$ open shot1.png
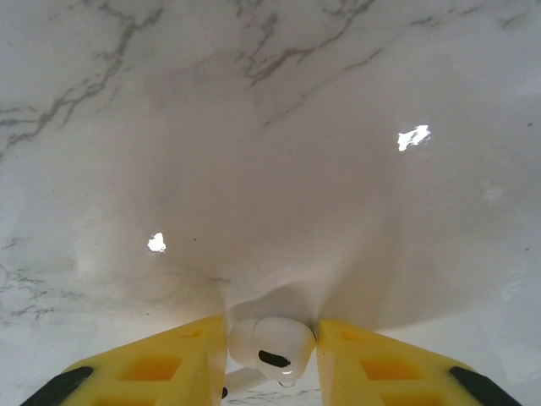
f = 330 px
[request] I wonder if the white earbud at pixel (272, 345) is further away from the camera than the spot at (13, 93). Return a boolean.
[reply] True
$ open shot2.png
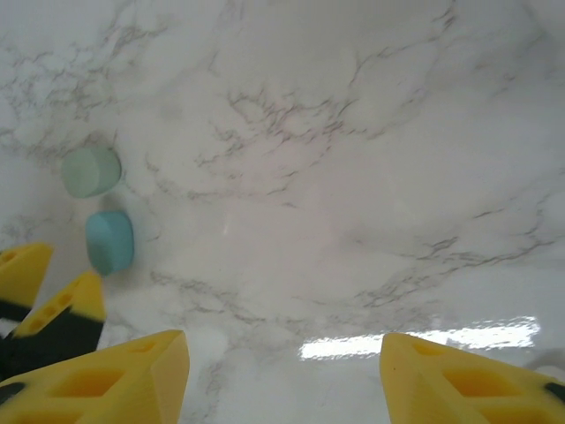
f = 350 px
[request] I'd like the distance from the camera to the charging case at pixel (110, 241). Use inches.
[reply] 12.0
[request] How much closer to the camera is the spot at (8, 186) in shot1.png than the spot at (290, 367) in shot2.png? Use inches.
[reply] 7.6
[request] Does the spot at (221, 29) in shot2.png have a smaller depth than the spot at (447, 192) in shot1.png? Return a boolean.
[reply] False
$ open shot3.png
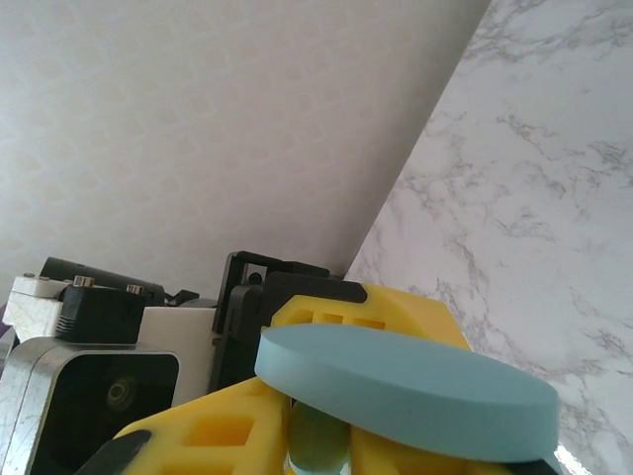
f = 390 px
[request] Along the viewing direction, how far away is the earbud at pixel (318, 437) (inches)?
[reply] 3.3
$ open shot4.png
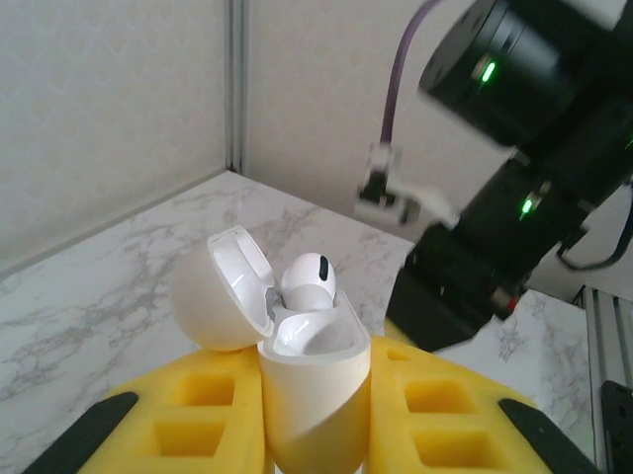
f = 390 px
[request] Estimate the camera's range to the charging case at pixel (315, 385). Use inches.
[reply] 2.5
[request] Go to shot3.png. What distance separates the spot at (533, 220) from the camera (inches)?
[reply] 17.1
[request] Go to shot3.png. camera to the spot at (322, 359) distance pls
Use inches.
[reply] 2.6
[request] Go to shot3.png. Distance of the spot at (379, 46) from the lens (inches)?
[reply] 25.1
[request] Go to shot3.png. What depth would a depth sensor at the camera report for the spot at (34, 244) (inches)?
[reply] 23.1
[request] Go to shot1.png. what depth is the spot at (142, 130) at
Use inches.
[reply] 2.5
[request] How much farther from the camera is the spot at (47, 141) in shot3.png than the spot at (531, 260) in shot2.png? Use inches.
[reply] 13.9
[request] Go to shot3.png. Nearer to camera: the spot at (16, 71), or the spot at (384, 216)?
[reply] spot at (16, 71)
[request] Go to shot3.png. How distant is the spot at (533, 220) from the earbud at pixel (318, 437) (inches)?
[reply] 17.0
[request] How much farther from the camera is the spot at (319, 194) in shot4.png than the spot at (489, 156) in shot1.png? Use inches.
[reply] 30.2
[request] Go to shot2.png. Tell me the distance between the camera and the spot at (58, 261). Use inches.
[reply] 15.7
